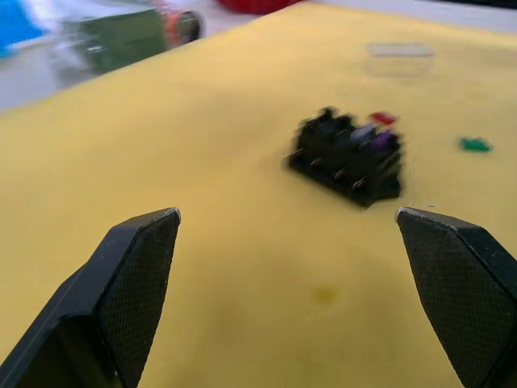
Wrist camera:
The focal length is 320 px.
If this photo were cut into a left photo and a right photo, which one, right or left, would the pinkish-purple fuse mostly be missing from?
Left
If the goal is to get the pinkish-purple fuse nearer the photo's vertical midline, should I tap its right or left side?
Right
